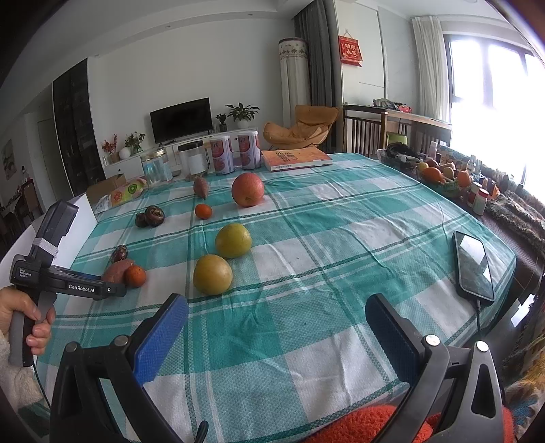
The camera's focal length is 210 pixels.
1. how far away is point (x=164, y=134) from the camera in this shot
238.7 centimetres.
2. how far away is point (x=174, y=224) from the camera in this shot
39.5 centimetres.
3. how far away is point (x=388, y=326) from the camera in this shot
7.8 centimetres.
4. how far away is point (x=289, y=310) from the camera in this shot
21.8 centimetres.
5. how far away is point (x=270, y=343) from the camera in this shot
18.8 centimetres.
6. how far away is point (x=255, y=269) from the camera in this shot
27.6 centimetres.
